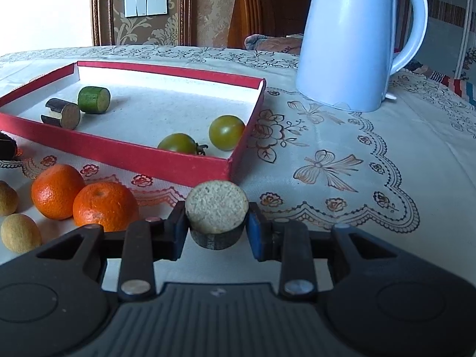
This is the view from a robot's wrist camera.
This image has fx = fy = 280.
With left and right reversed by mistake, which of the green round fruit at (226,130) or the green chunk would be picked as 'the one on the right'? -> the green chunk
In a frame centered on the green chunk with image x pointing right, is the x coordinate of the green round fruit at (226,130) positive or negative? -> positive
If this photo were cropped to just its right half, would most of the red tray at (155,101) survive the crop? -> no
